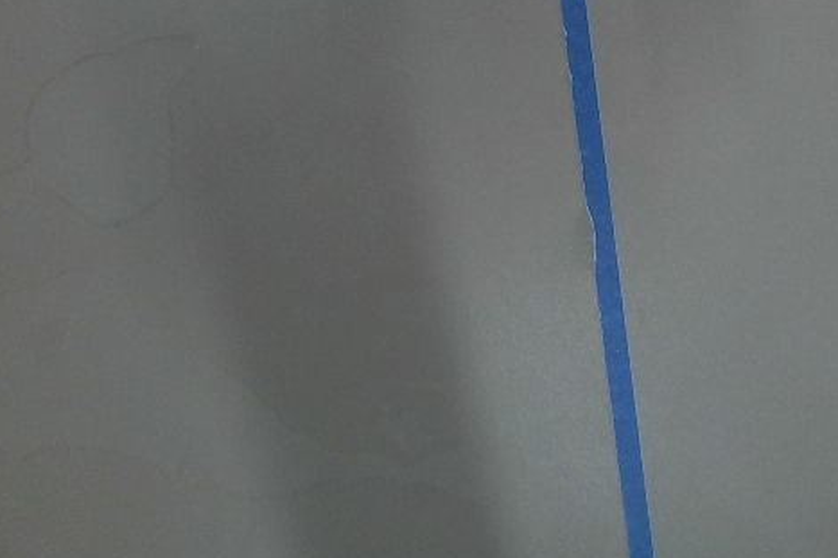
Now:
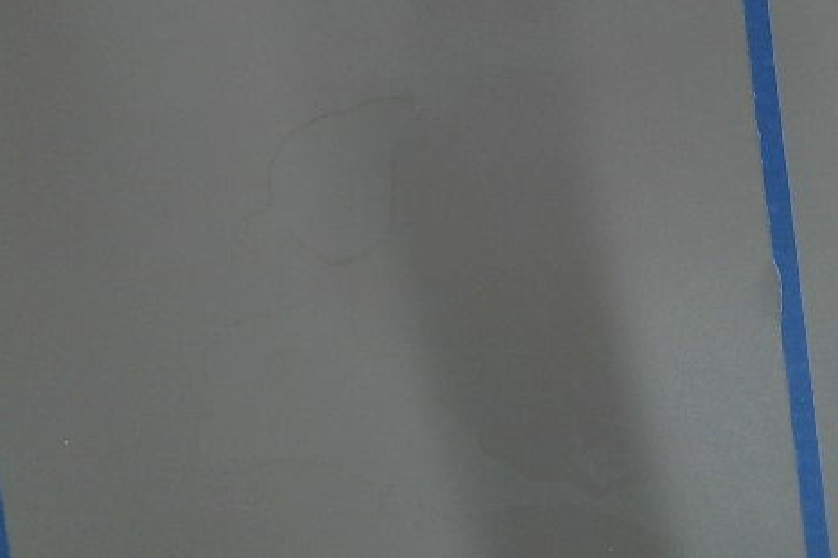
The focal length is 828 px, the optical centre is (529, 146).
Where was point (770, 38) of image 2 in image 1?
out of view
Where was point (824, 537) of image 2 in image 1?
[641, 490]
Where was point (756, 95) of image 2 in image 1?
[567, 34]
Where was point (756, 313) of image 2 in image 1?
[570, 263]
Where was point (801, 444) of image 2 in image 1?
[617, 396]
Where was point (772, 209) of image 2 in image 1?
[585, 153]
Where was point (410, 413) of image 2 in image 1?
[199, 388]
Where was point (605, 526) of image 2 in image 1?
[417, 495]
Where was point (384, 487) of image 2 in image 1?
[174, 470]
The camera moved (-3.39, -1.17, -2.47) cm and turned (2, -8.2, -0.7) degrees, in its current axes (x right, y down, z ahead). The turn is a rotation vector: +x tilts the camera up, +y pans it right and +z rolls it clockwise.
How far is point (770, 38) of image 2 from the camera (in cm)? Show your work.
In image 1: out of view, so can't triangulate
Depth ≈ 35.2 cm
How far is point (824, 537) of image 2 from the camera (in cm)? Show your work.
In image 1: (641, 490)
Lens distortion: small
Corrected for the turn = (641, 490) rotated by (-2, 8.2, 0.7) degrees = (763, 538)
Parallax in x = 763 − 824 = -61 px
Pixels from centre = 763 − 529 = 234 px
Depth = (focal length × move right − pixels from centre × move ahead) / parallax = (828 × (-3.39) − 234 × (-2.47)) / (-61) = (-2806.92 − (-577.98)) / (-61) = -2228.94 / (-61) = 36.5 cm
